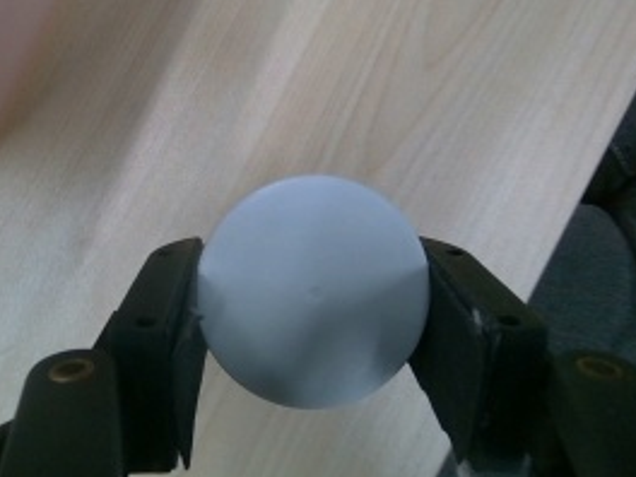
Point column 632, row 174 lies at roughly 337 millimetres from the camera.
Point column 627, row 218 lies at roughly 323 millimetres from the camera.
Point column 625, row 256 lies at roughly 304 millimetres from the camera.
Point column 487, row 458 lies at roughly 79 millimetres from the camera.
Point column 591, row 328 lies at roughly 282 millimetres from the camera.
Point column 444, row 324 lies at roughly 87 millimetres from the camera.
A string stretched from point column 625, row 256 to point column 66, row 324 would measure 286 millimetres.
